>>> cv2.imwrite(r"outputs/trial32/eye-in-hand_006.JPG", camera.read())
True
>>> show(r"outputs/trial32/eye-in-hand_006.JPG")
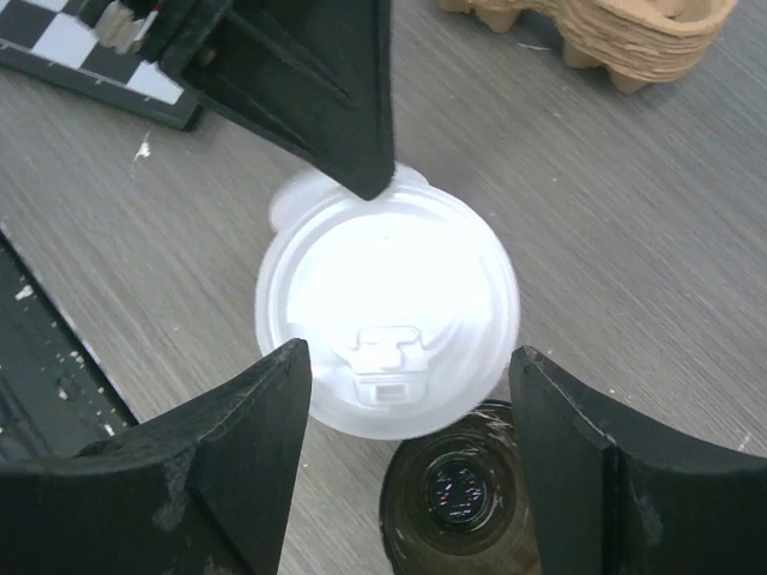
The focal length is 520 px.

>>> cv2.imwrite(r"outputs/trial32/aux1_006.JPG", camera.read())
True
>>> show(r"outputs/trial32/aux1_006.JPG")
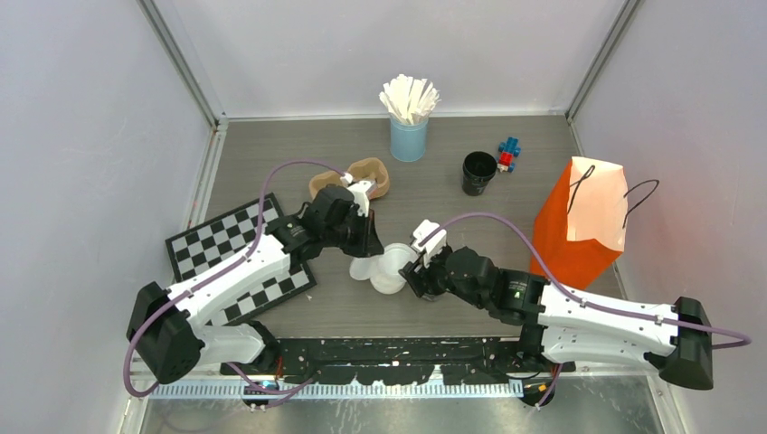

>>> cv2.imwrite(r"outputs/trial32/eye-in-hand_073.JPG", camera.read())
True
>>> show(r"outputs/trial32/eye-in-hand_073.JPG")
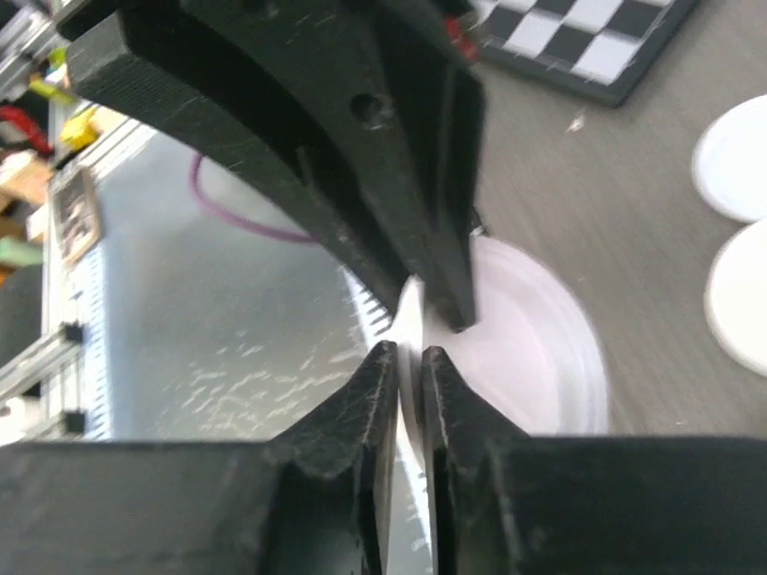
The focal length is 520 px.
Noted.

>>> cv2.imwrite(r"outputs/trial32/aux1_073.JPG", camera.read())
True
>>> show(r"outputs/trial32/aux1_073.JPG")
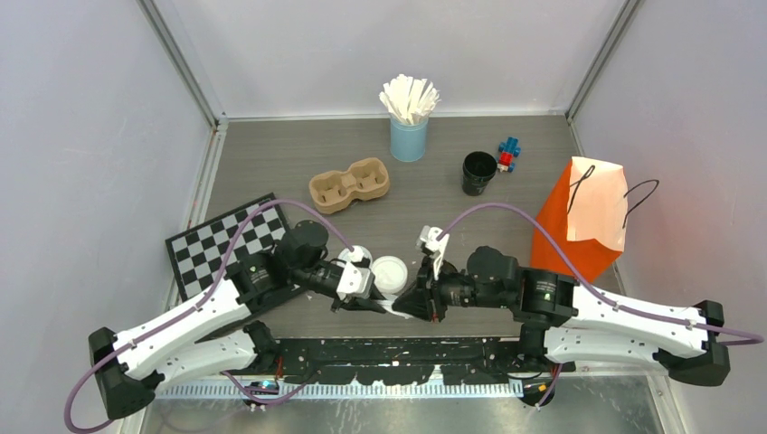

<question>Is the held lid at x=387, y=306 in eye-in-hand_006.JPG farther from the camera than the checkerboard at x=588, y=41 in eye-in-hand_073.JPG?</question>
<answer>No.</answer>
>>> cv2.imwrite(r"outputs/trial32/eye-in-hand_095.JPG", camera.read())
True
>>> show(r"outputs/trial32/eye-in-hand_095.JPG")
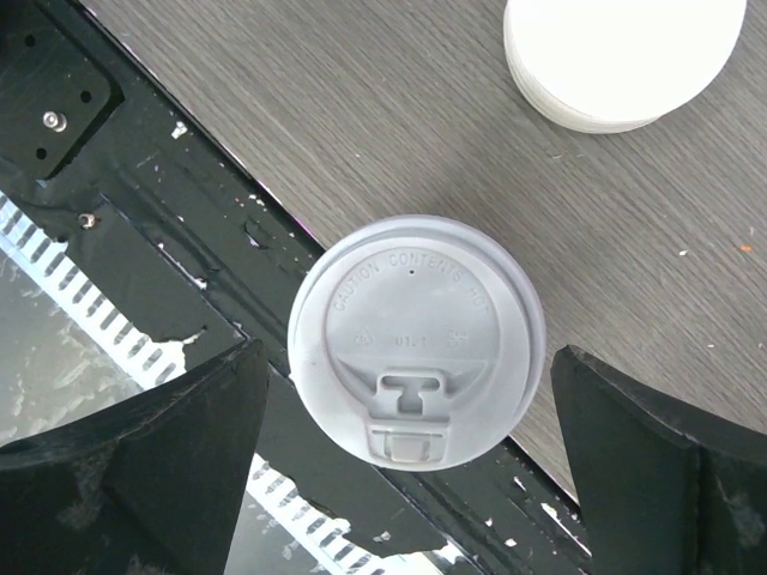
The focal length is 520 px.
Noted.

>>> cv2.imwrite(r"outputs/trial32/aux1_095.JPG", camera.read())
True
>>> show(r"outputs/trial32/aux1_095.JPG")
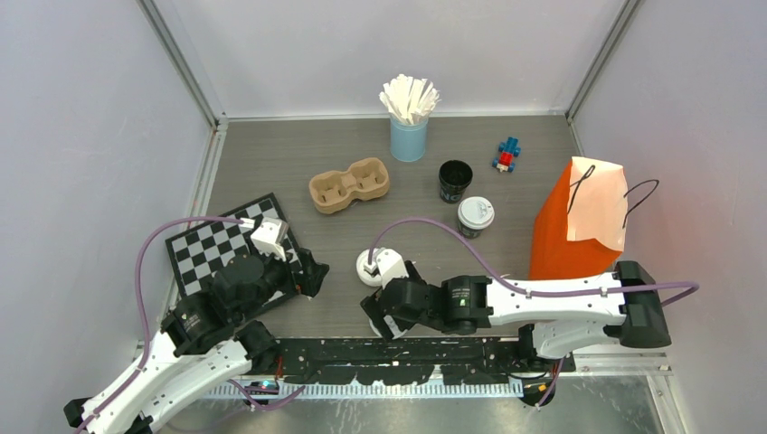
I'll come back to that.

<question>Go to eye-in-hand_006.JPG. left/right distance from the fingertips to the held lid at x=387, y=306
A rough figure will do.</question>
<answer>8 mm left.</answer>
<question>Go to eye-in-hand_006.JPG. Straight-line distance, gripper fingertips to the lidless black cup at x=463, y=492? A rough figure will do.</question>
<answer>Roughly 177 mm.</answer>
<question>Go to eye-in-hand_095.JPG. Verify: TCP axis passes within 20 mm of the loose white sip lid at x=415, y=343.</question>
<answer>Yes.</answer>
